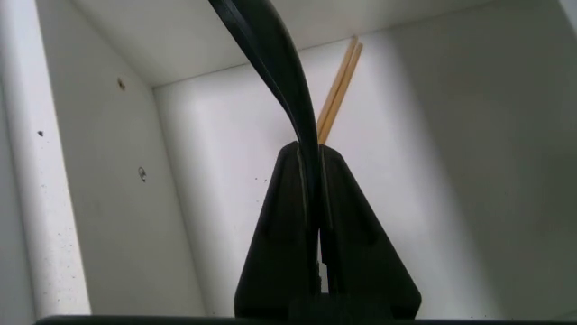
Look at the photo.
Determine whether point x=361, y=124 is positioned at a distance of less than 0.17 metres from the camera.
no
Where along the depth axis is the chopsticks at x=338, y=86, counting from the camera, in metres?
The depth is 0.271 metres.
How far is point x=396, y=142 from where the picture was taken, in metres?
Around 0.268 metres.
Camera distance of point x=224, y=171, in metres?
About 0.257 metres from the camera.
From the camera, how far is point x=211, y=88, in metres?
0.266 metres, roughly.
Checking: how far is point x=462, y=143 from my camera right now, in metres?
Roughly 0.266 metres from the viewpoint.
